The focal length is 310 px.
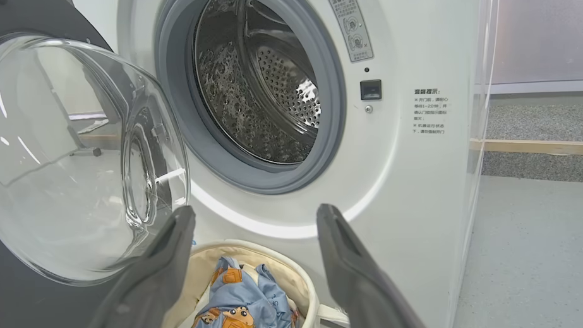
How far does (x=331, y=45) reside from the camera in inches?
13.86

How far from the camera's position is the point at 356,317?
0.232 feet

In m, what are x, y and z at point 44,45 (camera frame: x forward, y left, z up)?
(0.289, 0.253, 0.123)

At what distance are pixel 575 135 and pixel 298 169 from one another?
833 mm

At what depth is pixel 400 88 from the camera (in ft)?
1.07

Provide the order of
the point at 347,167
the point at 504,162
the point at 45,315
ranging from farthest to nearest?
1. the point at 504,162
2. the point at 347,167
3. the point at 45,315

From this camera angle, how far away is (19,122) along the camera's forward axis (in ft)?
0.84

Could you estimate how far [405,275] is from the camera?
44.2 centimetres

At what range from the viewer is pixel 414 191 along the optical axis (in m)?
0.37

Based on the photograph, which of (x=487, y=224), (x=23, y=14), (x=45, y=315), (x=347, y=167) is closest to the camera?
(x=45, y=315)

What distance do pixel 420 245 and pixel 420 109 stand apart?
179 mm

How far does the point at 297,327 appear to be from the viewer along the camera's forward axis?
0.49 meters

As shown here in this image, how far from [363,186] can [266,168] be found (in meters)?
0.21

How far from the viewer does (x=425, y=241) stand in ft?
1.31

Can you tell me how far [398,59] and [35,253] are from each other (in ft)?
1.26

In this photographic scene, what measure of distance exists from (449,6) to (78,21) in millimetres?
422

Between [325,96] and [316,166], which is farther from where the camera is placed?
[316,166]

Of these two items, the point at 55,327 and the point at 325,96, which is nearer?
the point at 55,327

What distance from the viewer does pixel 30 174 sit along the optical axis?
0.26 meters

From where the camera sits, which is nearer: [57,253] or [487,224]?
[57,253]

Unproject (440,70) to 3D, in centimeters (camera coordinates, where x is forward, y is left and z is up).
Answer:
(29.9, -13.4, 8.5)

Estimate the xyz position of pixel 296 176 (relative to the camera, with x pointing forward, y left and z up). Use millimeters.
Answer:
(475, -6, -18)

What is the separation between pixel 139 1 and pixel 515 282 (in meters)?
0.85
